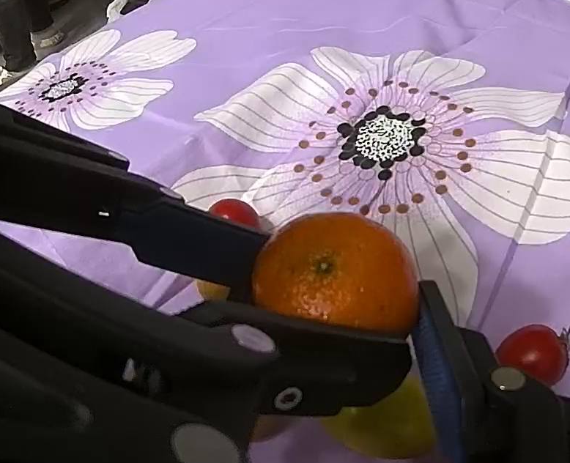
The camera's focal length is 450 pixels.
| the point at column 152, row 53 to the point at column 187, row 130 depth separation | 13.3 centimetres. |
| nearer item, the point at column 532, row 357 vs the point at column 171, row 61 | The point at column 532, row 357. |
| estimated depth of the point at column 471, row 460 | 6.4 centimetres. |
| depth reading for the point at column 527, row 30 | 34.5 centimetres. |
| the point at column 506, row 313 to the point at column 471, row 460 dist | 13.7 centimetres. |
